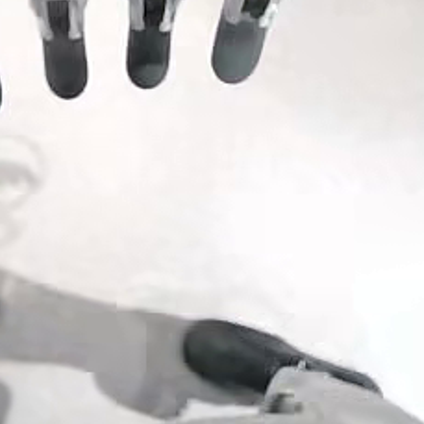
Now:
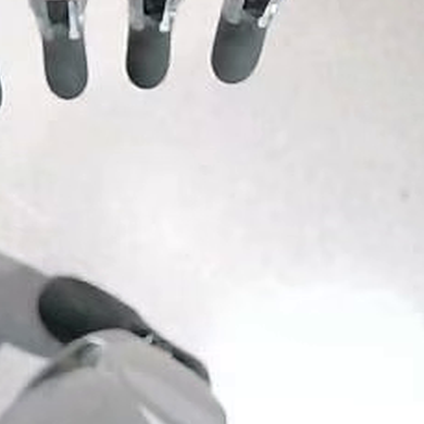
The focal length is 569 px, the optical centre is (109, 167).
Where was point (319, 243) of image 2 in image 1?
out of view
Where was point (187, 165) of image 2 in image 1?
out of view
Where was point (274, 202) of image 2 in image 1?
out of view
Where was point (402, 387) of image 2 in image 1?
out of view
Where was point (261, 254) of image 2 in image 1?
out of view
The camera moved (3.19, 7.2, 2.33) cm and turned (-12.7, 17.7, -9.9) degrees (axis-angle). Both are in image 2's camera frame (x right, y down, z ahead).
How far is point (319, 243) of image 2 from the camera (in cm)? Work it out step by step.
In image 1: out of view, so can't triangulate
Depth by eye ~ 52.3 cm
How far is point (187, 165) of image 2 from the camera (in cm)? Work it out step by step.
In image 1: out of view, so can't triangulate
Depth by eye ~ 52.4 cm
